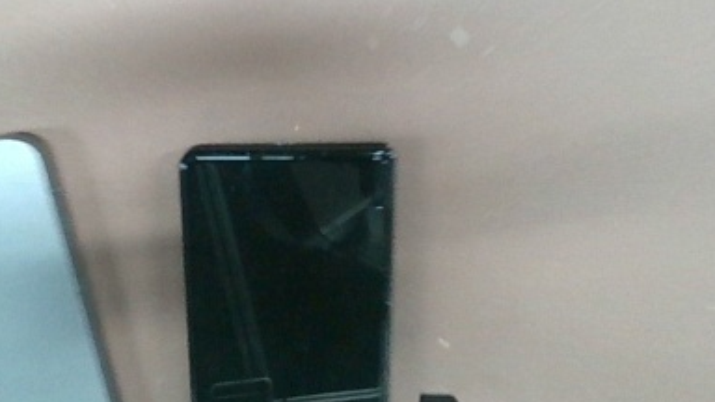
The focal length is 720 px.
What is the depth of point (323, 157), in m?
0.233
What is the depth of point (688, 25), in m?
0.224
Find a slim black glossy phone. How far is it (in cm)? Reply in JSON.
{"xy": [287, 341], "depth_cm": 24.9}
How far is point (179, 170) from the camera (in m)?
0.235
